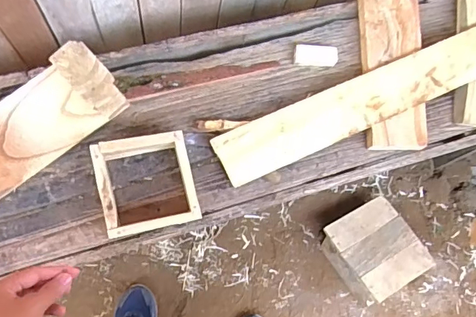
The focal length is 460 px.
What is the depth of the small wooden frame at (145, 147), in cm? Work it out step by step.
Edges: (135, 137), (156, 230)
Physical size ≈ 16.2 cm
Size in pixels = √((156 - 135)² + (230 - 137)²) = 95 px
Distance = focal length · physical size / size in pixels = 460 · 16.2 / 95 = 78.4 cm
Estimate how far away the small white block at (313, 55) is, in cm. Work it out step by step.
Edges: (293, 54), (338, 57)
Physical size ≈ 8.7 cm
Size in pixels = √((338 - 293)² + (57 - 54)²) = 45 px
Distance = focal length · physical size / size in pixels = 460 · 8.7 / 45 = 88.9 cm
